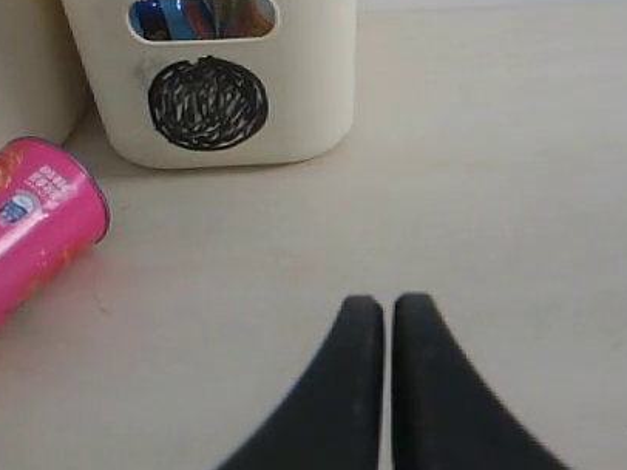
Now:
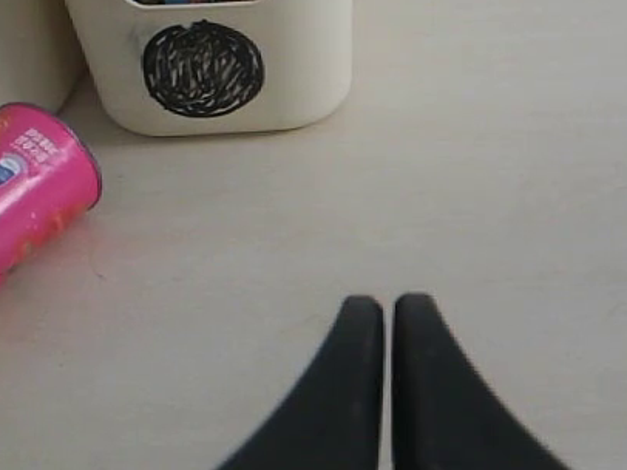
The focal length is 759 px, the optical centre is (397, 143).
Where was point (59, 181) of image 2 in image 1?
[69, 217]
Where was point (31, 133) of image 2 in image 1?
[45, 170]
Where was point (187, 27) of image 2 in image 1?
[193, 62]
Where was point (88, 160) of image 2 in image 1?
[97, 195]
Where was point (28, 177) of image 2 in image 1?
[40, 213]
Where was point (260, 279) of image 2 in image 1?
[263, 313]
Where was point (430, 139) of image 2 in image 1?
[432, 174]
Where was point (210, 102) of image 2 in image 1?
[215, 136]
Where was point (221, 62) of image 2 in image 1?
[226, 97]
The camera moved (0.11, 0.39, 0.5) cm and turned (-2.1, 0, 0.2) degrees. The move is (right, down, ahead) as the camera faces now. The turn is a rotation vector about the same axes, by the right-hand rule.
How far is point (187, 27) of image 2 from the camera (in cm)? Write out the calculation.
Same point in image 1: (193, 62)
Lens distortion: small
Corrected for the turn = (193, 62) rotated by (2.1, 0, -0.2) degrees = (192, 34)
Shift in y = 34 - 27 = 7 px, too small to triangulate
Estimated depth ≈ 42.0 cm
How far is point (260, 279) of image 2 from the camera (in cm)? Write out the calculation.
Same point in image 1: (263, 313)
Lens distortion: small
Corrected for the turn = (263, 313) rotated by (2.1, 0, -0.2) degrees = (265, 284)
Shift in x = 265 - 260 = 5 px, too small to triangulate
Estimated depth ≈ 37.2 cm
